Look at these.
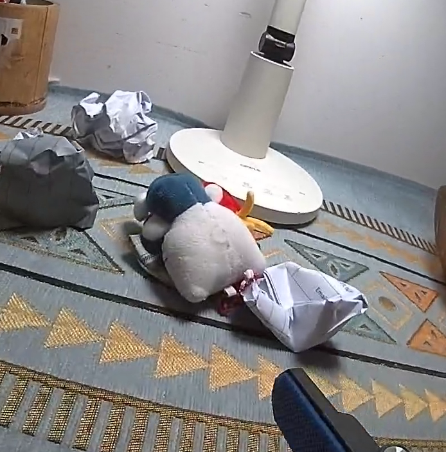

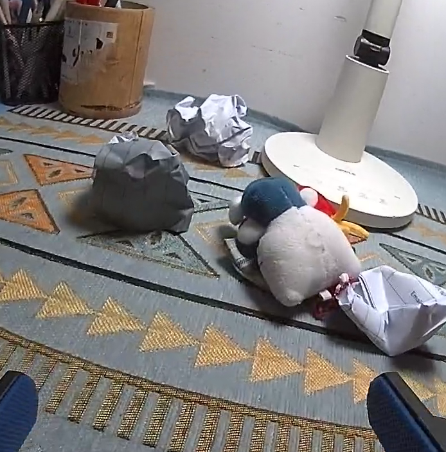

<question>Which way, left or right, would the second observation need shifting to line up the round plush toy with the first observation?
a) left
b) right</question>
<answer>a)</answer>
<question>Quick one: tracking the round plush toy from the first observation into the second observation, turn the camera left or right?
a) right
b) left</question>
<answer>a)</answer>
